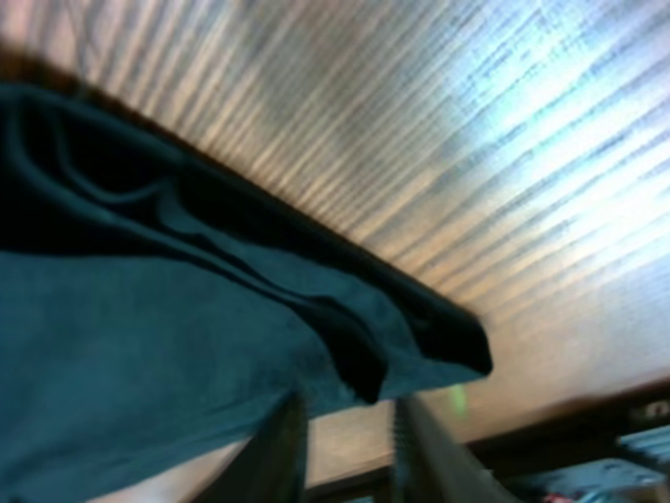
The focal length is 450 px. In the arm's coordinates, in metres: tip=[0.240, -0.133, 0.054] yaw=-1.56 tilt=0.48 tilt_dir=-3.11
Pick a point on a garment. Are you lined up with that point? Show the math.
Garment: pixel (134, 299)
Spot straight below the gripper: (348, 202)
Gap right in the picture ≈ -0.076 m
Gap up in the picture ≈ -0.042 m
Picture right, in the arm's axes = (cos(yaw), sin(yaw)) = (cos(-1.56), sin(-1.56)) = (0.011, -1.000)
Picture up, in the arm's axes = (-sin(yaw), cos(yaw)) = (1.000, 0.011)
Move = gap right × picture right + gap up × picture up = -0.076 × (0.011, -1.000) + (-0.042) × (1.000, 0.011) = (-0.043, 0.076) m
Target = tip + move = (0.240, -0.133) + (-0.043, 0.076) = (0.197, -0.057) m
Length of the move = √((-0.043)² + 0.076²) = 0.087 m
Lined up (within 0.02 m)? 0.087 ≥ 0.02, so no
